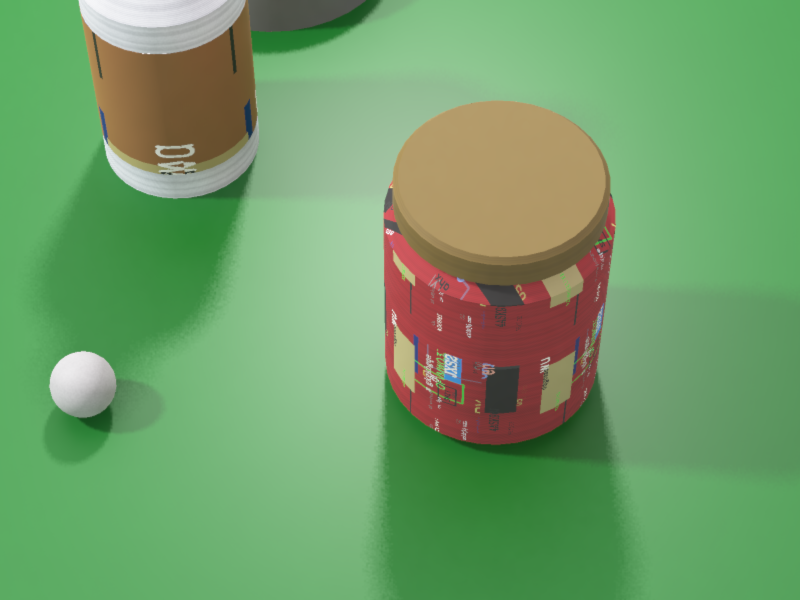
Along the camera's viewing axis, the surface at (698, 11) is 894 mm out.
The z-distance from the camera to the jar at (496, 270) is 666 mm.
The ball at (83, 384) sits 741 mm from the camera.
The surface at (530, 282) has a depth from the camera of 672 mm.
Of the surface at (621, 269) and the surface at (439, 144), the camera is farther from the surface at (621, 269).
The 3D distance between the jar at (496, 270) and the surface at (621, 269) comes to 149 mm.
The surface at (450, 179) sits 684 mm from the camera.
